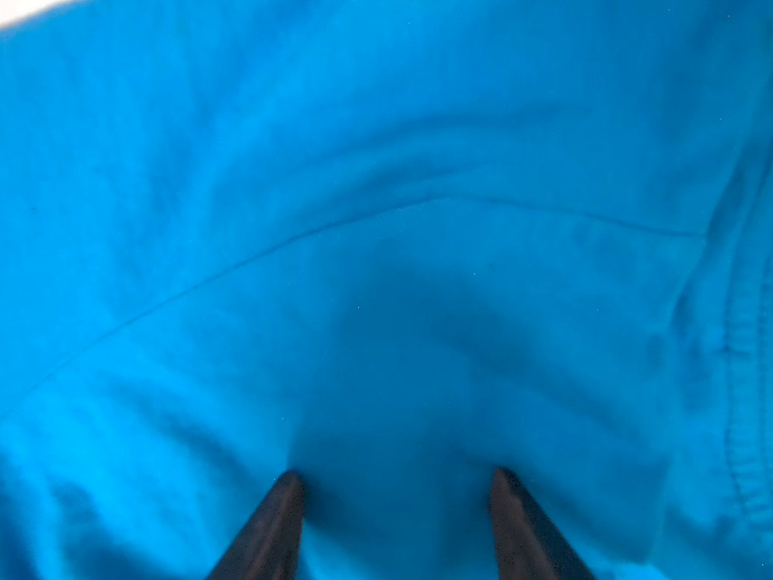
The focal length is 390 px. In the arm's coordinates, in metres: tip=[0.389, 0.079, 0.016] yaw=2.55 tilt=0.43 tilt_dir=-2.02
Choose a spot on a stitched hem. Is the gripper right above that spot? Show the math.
Stitched hem: pixel (744, 407)
Where the gripper would land: (386, 495)
Offset right in the image ≈ 0.083 m
Offset up in the image ≈ 0.022 m
Image right, in the arm's axes = (cos(yaw), sin(yaw)) = (cos(2.55), sin(2.55)) = (-0.830, 0.558)
Image up, in the arm's axes = (-sin(yaw), cos(yaw)) = (-0.558, -0.830)
Move = offset right × image right + offset up × image up = 0.083 × (-0.830, 0.558) + 0.022 × (-0.558, -0.830) = (-0.081, 0.028) m
Target = tip + move = (0.389, 0.079) + (-0.081, 0.028) = (0.308, 0.107) m
Length of the move = √((-0.081)² + 0.028²) = 0.086 m
Lined up (within 0.02 m)? 0.086 ≥ 0.02, so no
